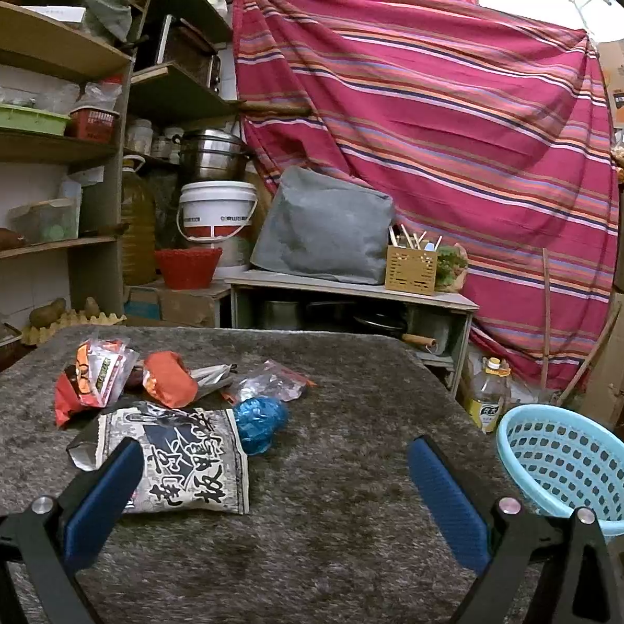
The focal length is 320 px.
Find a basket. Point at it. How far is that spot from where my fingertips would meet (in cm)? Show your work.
Where the fingertips would meet: pixel (277, 432), depth ~ 12.9 cm
Basket: pixel (187, 269), depth ~ 96.8 cm
Forward = object depth - fingertip depth = 96.8 - 12.9 = 83.9 cm
Right of the fingertips ~ -27.4 cm
Down from the fingertips ~ -26.6 cm
Straight-line distance = sqrt(forward**2 + right**2 + down**2) = sqrt(83.9**2 + (-27.4)**2 + (-26.6)**2) = 92.2 cm
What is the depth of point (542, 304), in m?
1.06
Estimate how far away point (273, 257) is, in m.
1.15
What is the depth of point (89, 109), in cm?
61.6
